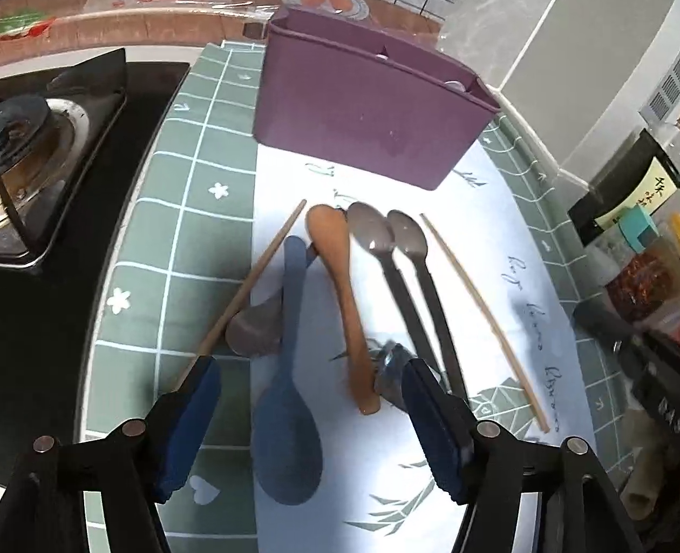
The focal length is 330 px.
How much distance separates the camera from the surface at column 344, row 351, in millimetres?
Approximately 188 mm.
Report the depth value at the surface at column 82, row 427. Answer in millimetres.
About 113 mm.
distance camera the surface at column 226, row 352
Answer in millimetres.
Roughly 163 mm.
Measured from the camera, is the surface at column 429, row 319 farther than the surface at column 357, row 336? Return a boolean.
true
